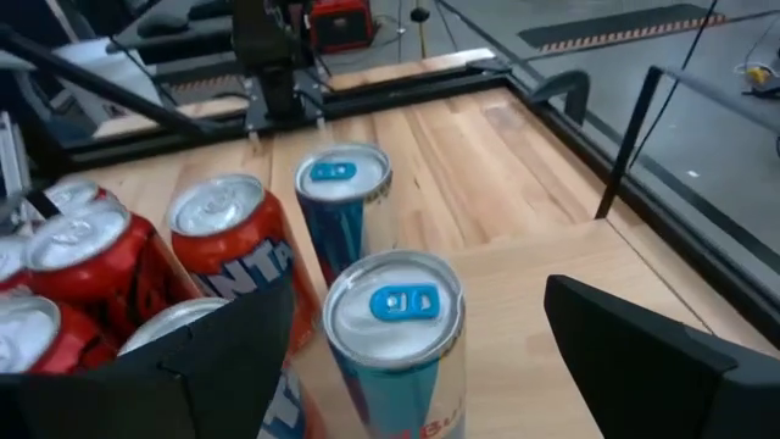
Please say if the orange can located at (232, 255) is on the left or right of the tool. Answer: left
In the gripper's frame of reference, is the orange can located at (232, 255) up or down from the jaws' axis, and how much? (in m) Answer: down by 0.035
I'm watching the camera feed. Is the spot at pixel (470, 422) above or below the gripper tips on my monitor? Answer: below
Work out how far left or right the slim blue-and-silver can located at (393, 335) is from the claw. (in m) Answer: left by 0.008
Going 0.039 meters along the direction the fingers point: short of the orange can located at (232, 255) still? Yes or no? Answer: yes
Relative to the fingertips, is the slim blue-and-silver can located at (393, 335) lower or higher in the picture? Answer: lower
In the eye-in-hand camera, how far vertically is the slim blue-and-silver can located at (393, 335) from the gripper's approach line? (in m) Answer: down by 0.029
